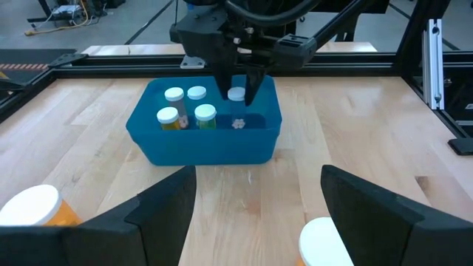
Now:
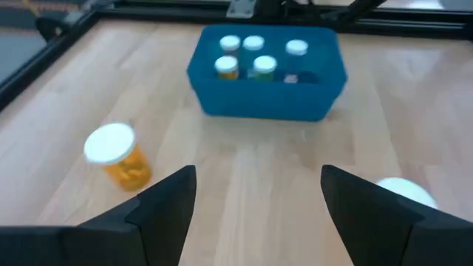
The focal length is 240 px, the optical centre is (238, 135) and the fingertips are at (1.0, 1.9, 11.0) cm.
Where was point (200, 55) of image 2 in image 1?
[143, 108]
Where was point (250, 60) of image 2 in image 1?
[193, 109]
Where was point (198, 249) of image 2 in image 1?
out of view
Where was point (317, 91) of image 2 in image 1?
[258, 135]
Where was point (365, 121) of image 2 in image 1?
[310, 158]
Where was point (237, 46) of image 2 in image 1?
[181, 97]
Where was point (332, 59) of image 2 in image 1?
[272, 102]
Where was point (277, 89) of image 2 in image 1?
[219, 135]
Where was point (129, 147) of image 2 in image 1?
[54, 207]
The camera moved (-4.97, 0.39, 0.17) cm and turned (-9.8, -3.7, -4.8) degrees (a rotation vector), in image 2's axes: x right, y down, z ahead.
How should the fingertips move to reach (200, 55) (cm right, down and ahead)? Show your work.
Match in image 1: (143, 108)
Lens distortion: small
With the camera's turn undone = (143, 108) rotated by (9.8, 3.7, 4.8) degrees = (162, 59)
Disparity in x = 162 - 200 = -38 px
Pixels from centre = 162 - 238 = -76 px
Depth = (focal length * move right - pixels from centre * move ahead) / disparity = (240 * (-4.97) - (-76) * 0.17) / (-38) = (-1192.8 - (-12.92)) / (-38) = -1179.88 / (-38) = 31.0 cm
Right of the camera = (x - centre x) * depth / focal length = (200 - 238) * 31.0 / 240 = -4.9 cm
Down from the camera = (y - centre y) * depth / focal length = (55 - 135) * 31.0 / 240 = -10.3 cm
Offset = (right, down, depth) - fingertips = (-4.9, -10.3, 31.0) - (1.0, 1.9, 11.0) = (-5.9, -12.2, 20.0) cm
Would the fingertips close on that exact spot? no
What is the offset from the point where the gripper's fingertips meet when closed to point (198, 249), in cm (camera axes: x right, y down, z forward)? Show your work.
Match in image 1: out of view, so can't triangulate
Depth by eye: about 22.0 cm
Right of the camera = (x - centre x) * depth / focal length = (198 - 238) * 22.0 / 240 = -3.7 cm
Down from the camera = (y - centre y) * depth / focal length = (249 - 135) * 22.0 / 240 = 10.4 cm
Offset = (right, down, depth) - fingertips = (-3.7, 10.4, 22.0) - (1.0, 1.9, 11.0) = (-4.7, 8.5, 11.0) cm
Would the fingertips close on that exact spot? no
